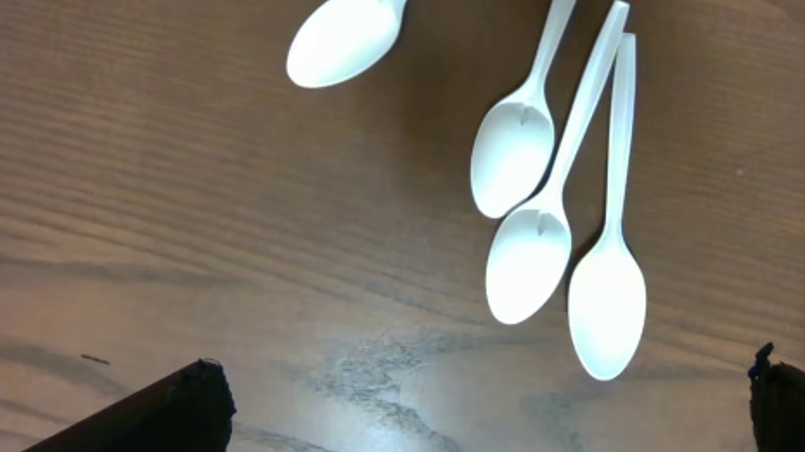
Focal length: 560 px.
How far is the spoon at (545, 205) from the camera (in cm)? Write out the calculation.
True size ≈ 16.8 cm
Opposite edges: (507, 322), (613, 3)
Apparent size = √((613 - 507)² + (322 - 3)²) = 336 px
Distance = focal length × true size / apparent size = 560 × 16.8 / 336 = 28.0 cm
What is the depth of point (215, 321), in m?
0.270
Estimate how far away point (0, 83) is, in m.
0.268
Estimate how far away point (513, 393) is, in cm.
27.6
